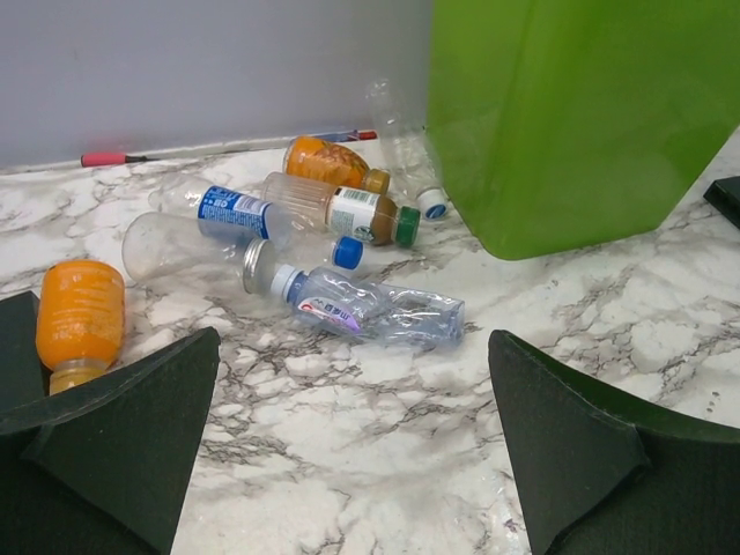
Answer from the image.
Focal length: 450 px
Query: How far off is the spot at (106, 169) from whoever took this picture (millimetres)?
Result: 581 millimetres
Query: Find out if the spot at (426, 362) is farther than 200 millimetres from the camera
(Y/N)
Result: Y
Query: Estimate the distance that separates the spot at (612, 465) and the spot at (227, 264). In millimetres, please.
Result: 421 millimetres
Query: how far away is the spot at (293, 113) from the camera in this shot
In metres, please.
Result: 0.618 metres
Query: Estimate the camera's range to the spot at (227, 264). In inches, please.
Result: 17.7 inches
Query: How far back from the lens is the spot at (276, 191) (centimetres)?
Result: 48.1 centimetres
